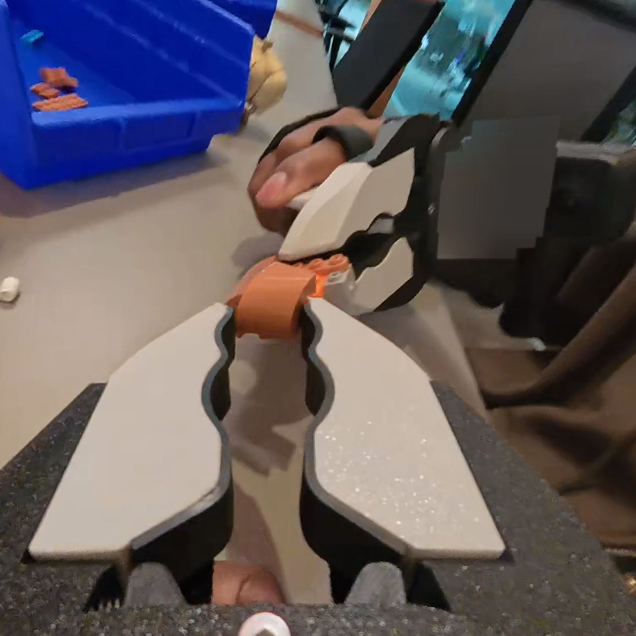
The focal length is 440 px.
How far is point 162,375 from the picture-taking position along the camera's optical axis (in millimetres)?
93

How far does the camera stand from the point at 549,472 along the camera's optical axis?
30.2 centimetres

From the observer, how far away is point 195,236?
307mm

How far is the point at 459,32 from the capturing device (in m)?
4.773

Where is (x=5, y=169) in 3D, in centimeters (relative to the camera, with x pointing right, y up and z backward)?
(-19.4, 9.1, -25.9)

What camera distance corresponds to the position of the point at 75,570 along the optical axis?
0.182 ft

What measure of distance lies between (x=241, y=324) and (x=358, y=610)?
0.301 feet

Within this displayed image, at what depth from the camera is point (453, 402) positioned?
0.302ft

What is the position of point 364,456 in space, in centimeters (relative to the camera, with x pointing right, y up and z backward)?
(0.8, -2.5, -7.8)

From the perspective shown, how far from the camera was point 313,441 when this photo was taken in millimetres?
80

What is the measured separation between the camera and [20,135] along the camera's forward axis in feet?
0.768

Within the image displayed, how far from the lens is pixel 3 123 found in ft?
0.773

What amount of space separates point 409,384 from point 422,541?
0.037 meters

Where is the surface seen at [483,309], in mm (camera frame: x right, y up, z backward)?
(158, 6, -459)
